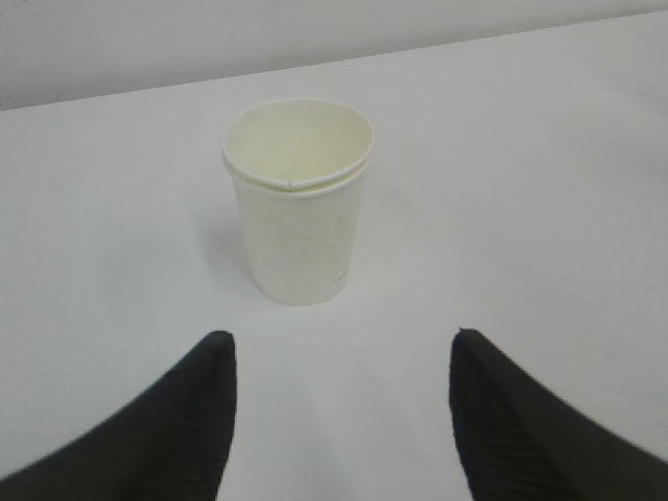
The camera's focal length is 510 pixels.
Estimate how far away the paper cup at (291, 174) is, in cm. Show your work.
Physical size ≈ 10.1 cm
Edge pixels: (269, 296), (305, 99)
Size in the image = √((305 - 269)² + (296 - 99)²) = 200 px
Distance = focal length · physical size / size in the image = 510 · 10.1 / 200 = 25.8 cm
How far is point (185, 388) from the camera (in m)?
0.088
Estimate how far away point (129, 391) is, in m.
0.224
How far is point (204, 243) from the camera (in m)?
0.298
